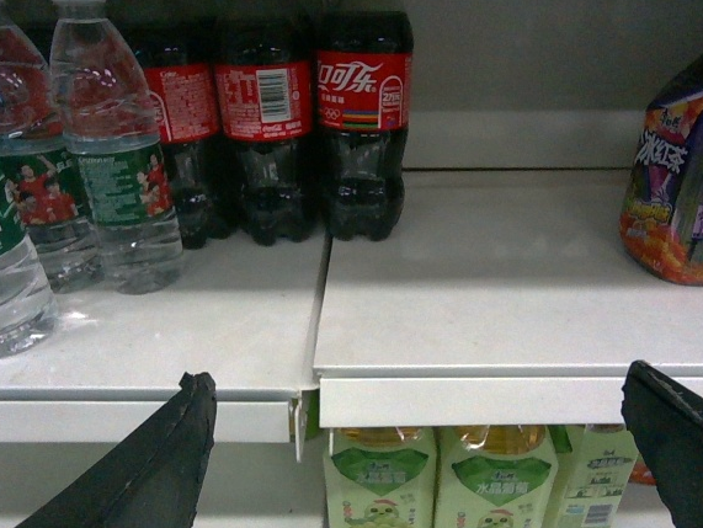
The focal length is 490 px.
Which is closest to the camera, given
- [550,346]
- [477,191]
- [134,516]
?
[134,516]

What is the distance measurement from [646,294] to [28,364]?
435 mm

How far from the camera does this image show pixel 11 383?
31.0 centimetres

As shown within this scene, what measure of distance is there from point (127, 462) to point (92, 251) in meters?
0.37

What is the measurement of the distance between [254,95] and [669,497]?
14.57 inches

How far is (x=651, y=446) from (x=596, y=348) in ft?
0.79

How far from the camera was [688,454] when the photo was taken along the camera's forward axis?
80mm

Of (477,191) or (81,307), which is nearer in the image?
(81,307)

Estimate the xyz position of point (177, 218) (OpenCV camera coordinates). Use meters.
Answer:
(-0.151, -0.040, 0.437)

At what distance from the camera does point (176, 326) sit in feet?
1.18

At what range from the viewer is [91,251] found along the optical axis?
15.54 inches

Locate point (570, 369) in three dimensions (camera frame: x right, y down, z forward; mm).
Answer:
(135, 65, 296)

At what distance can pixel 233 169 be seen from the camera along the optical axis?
435 mm

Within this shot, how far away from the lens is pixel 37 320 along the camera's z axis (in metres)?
0.34

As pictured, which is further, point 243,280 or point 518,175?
point 518,175

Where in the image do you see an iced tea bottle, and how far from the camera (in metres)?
(698,176), 0.330 metres

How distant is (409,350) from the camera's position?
0.31 metres

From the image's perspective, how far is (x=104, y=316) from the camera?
370mm
